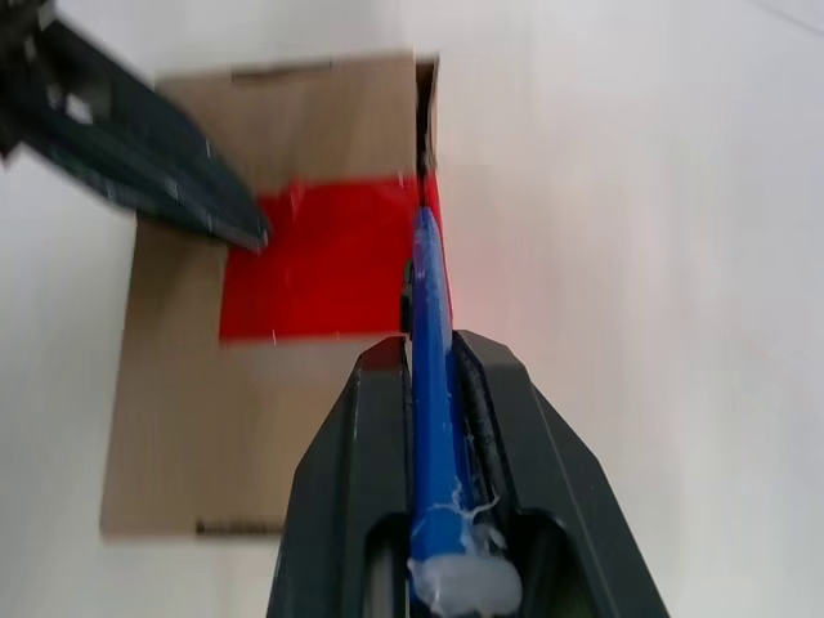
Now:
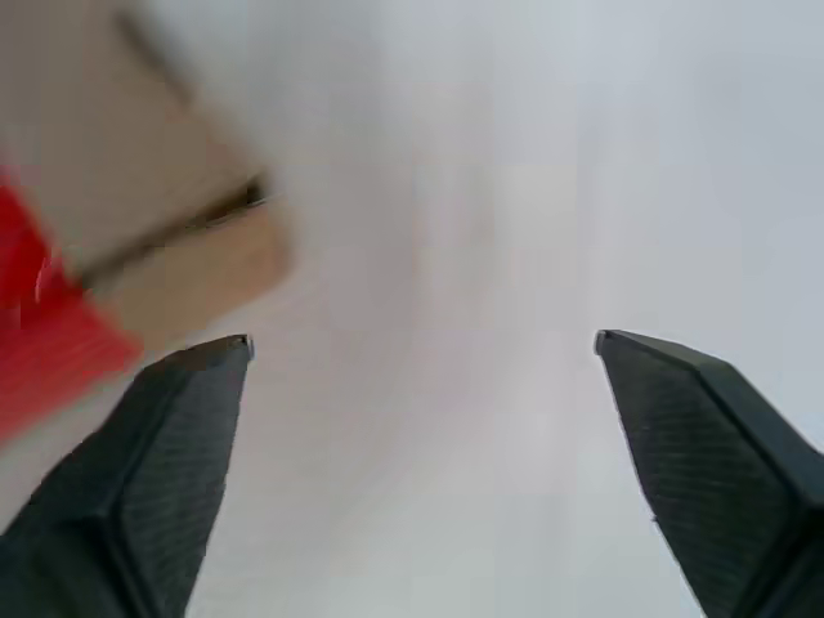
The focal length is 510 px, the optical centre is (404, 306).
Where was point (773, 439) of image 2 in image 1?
on the gripper
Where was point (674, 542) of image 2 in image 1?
on the gripper
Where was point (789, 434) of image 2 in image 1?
on the gripper
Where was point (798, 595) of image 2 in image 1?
on the gripper
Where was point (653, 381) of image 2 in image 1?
on the gripper
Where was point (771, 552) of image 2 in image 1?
on the gripper
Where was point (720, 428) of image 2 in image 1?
on the gripper
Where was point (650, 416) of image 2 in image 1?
on the gripper
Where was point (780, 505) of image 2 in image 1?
on the gripper
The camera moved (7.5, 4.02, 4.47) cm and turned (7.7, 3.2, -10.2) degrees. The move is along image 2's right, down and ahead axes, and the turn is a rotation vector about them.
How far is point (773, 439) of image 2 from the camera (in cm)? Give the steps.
In image 1: it moves with the camera, so can't triangulate
Depth by eye ≈ 6.2 cm
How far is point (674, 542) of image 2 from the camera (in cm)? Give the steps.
In image 1: it moves with the camera, so can't triangulate
Depth by eye ≈ 7.7 cm
